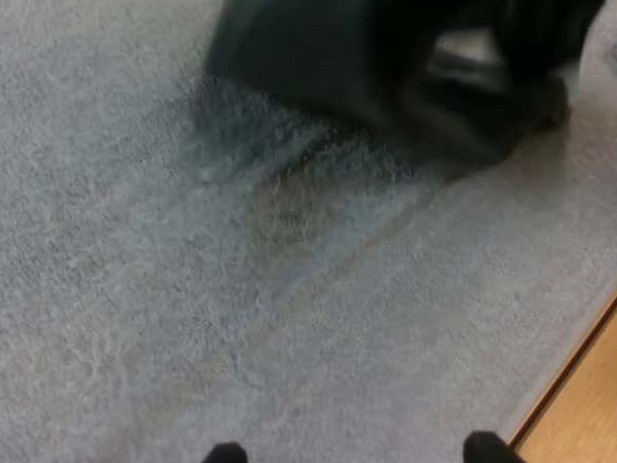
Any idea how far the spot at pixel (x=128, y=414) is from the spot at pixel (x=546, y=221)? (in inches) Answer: 10.8
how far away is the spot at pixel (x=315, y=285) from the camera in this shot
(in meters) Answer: 0.343
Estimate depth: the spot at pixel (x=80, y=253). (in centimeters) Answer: 31.5
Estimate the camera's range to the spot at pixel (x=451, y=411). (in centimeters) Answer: 34.0
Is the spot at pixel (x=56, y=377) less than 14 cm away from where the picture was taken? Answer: No
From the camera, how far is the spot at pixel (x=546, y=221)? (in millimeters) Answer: 404
